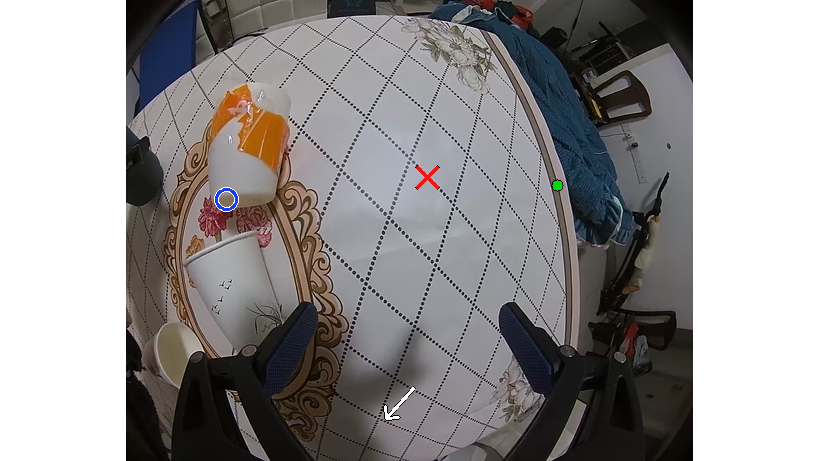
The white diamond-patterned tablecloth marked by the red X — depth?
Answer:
about 0.21 m
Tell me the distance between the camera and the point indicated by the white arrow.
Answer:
about 0.19 m
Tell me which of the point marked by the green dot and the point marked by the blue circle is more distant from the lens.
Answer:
the point marked by the green dot
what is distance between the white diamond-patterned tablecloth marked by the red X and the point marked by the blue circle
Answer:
about 0.18 m
